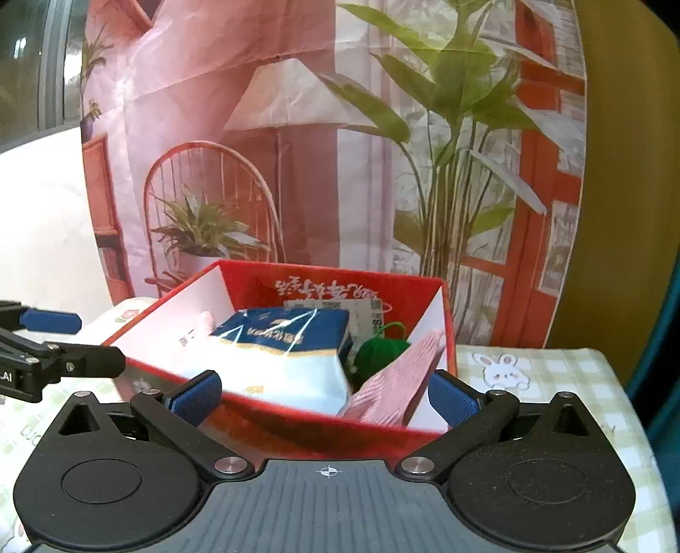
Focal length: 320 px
<question>Depth check: which is nearer the camera, the point at x=165, y=325 or the point at x=394, y=233? Answer in JSON.</question>
<answer>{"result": "point at x=165, y=325"}</answer>
<question>Depth of the point at x=232, y=223 from the viewer in cm? Answer in JSON.</question>
<answer>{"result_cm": 65.3}</answer>
<question>Pick the nearer of the point at x=435, y=233 and the point at x=315, y=409. Answer in JSON.</question>
<answer>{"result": "point at x=315, y=409"}</answer>
<question>The point at x=315, y=409 from the point at x=166, y=198, distance in cm? Answer in JSON.</question>
<answer>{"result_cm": 68.1}</answer>
<question>Is it the point at x=166, y=198 or the point at x=510, y=75 that's closer to the camera? Answer in JSON.</question>
<answer>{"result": "point at x=510, y=75"}</answer>
